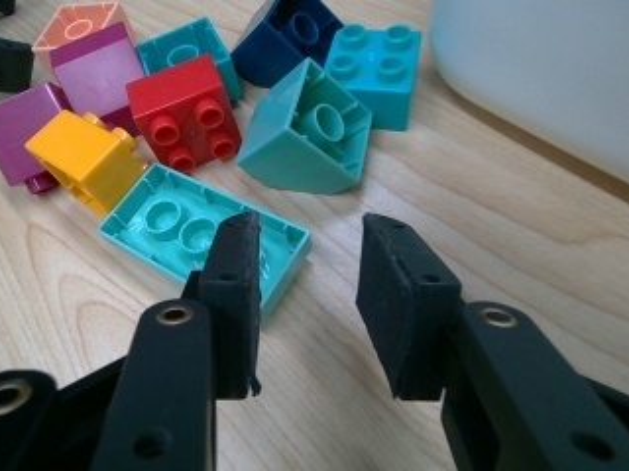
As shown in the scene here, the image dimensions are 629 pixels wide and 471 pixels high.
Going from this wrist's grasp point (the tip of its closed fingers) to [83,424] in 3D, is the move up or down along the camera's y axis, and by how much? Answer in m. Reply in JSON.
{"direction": "down", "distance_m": 0.021}

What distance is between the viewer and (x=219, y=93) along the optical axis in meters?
0.14

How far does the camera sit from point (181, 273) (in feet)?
0.40

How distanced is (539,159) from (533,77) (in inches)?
1.26

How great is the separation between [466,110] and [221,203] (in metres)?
0.10

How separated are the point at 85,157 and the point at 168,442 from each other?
0.11m

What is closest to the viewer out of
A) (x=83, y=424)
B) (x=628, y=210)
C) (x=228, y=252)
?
(x=83, y=424)

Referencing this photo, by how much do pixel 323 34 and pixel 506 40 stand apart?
3.02 inches

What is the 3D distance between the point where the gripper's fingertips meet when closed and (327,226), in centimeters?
3.2

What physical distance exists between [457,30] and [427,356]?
10.4cm

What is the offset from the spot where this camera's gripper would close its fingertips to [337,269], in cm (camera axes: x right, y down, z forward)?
(0.8, 0.4, 2.2)

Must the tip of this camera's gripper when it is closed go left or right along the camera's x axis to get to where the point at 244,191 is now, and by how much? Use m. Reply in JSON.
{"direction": "left", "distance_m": 0.024}

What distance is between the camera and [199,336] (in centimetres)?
6.3

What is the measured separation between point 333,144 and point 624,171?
0.08m

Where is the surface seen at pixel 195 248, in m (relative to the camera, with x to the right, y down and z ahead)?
(-0.036, 0.004, 0.127)

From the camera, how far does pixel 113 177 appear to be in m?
0.13

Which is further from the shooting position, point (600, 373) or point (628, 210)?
point (628, 210)

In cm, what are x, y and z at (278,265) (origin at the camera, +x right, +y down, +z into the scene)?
(-1.1, 0.9, 12.9)

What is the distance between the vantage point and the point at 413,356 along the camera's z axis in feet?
0.25

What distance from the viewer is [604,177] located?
0.14 m

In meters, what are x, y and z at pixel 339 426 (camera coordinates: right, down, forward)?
(0.006, 0.050, 0.112)

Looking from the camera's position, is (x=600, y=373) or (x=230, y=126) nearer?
(x=600, y=373)

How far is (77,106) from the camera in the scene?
0.16 metres

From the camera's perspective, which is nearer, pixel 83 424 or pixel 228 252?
pixel 83 424

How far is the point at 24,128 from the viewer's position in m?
0.15

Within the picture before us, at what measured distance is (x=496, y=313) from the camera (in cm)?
7.3

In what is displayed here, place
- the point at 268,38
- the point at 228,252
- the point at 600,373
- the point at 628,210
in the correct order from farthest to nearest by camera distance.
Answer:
the point at 268,38, the point at 628,210, the point at 600,373, the point at 228,252
